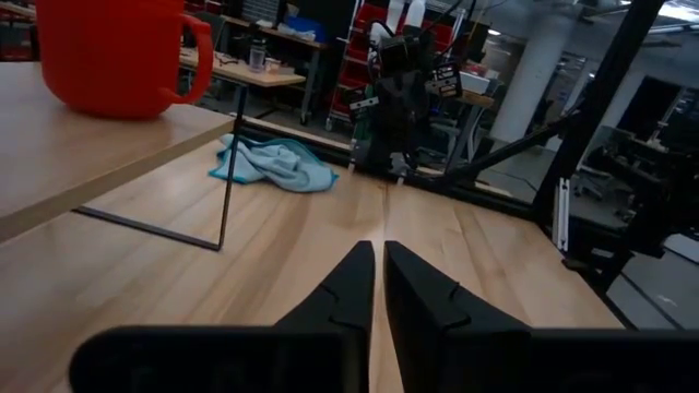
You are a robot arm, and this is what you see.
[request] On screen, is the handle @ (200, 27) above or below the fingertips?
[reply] Above
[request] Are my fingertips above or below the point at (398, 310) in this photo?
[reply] Above
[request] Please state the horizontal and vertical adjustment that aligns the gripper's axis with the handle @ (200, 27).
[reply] 111 millimeters left and 83 millimeters up
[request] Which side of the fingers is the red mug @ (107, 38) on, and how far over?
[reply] 163 millimeters left
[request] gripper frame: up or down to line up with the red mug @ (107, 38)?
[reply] Up
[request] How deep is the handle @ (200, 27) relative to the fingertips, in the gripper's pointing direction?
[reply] Roughly 160 millimeters
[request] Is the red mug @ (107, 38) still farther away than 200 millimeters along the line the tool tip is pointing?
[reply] No
